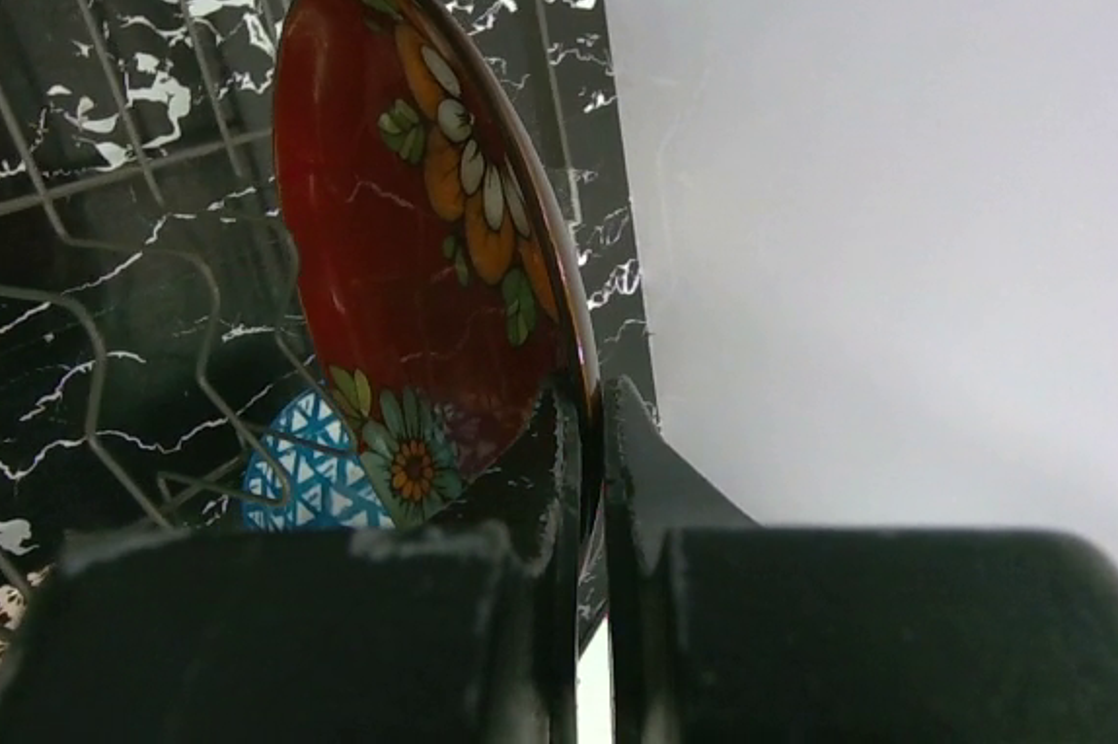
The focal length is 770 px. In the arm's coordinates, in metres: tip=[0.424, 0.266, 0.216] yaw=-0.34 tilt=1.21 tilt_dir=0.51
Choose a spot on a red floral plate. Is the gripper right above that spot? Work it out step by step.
Red floral plate: at (441, 281)
Where the gripper would land: (76, 322)
Gap right in the picture ≈ 0.014 m
Gap up in the picture ≈ 0.019 m
Picture right, in the arm's axes = (cos(yaw), sin(yaw)) = (cos(-0.34), sin(-0.34)) = (0.943, -0.333)
Picture up, in the arm's axes = (-sin(yaw), cos(yaw)) = (0.333, 0.943)
Move = gap right · picture right + gap up · picture up = 0.014 · (0.943, -0.333) + 0.019 · (0.333, 0.943) = (0.020, 0.013) m
Goal = tip + move = (0.424, 0.266) + (0.020, 0.013) = (0.444, 0.279) m
Length of the move = √(0.020² + 0.013²) = 0.024 m
Lined up (within 0.02 m)? 0.024 ≥ 0.02, so no
